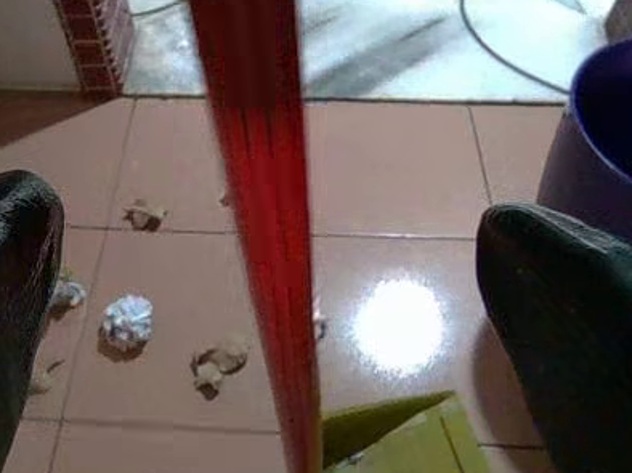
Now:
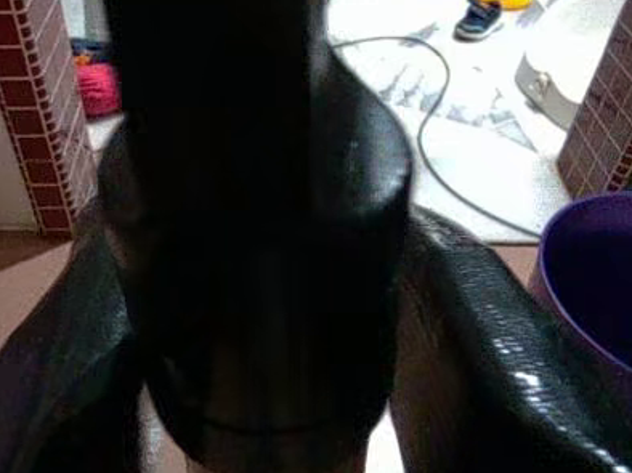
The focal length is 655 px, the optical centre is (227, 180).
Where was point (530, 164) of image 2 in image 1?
[576, 26]
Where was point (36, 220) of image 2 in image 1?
[78, 79]
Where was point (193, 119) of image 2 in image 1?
moved
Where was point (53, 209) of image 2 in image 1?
[95, 67]
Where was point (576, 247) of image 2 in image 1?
[612, 92]
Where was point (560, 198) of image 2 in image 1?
hidden
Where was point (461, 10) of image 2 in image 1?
out of view
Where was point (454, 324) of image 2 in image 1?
on the gripper
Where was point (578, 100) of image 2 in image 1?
out of view
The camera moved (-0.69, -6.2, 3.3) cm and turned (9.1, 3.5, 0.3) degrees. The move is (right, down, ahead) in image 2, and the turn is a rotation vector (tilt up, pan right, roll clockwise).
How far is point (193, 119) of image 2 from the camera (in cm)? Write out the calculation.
Match in image 1: it moved, so can't triangulate
Depth by eye ≈ 5.8 cm
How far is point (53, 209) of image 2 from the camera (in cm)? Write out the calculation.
Match in image 1: (95, 67)
Lens distortion: small
With the camera's turn undone = (95, 67) rotated by (-9.1, -3.5, -0.3) degrees = (55, 172)
Shift in y = 172 - 209 = -37 px
Pixels from centre = 172 - 180 = -8 px
Depth = (focal length * move down - pixels from centre * move ahead) / shift = (655 * (-6.2) - (-8) * 3.3) / (-37) = (-4061 - (-26.4)) / (-37) = -4034.6 / (-37) = 109.0 cm
